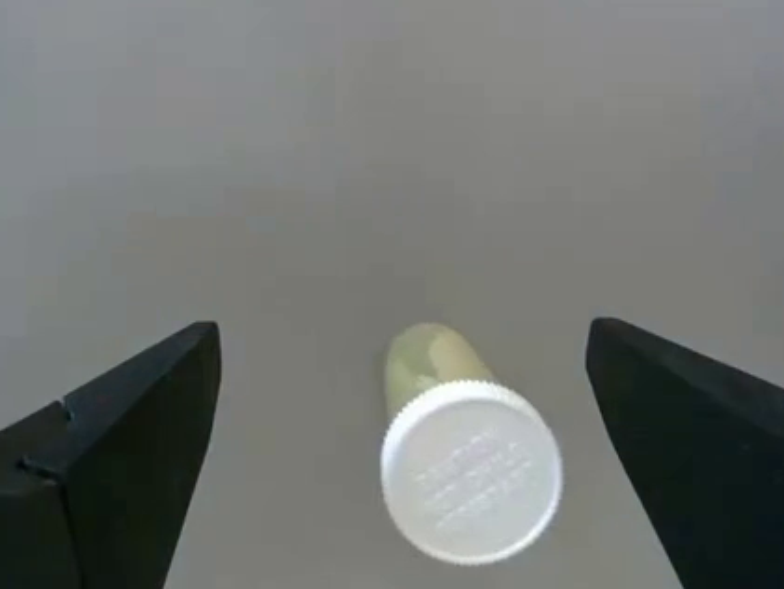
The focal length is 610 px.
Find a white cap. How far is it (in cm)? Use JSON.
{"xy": [470, 450], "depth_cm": 8.4}
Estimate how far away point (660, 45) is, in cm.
14.6
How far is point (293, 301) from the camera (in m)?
0.155
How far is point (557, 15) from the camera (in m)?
0.146
